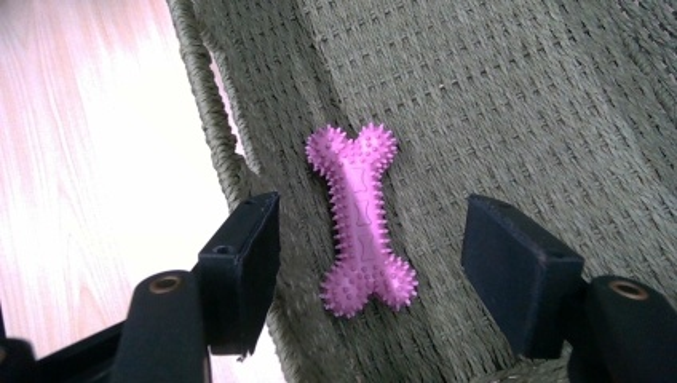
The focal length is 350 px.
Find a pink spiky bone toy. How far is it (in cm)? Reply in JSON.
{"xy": [364, 219], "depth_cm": 20.7}
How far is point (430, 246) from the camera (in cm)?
22.9
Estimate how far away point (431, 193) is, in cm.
23.6
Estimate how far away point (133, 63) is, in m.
0.29
